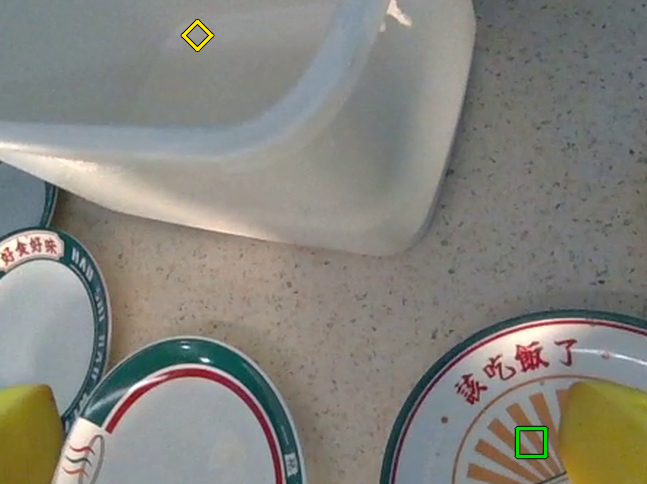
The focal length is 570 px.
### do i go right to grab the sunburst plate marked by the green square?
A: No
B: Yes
B

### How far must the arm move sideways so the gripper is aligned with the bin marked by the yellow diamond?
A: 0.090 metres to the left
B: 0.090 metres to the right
A

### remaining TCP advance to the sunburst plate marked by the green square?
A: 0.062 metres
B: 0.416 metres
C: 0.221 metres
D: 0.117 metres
D

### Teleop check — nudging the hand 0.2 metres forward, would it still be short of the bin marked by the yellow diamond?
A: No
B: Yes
B

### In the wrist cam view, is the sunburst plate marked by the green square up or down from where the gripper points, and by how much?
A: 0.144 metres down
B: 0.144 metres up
A

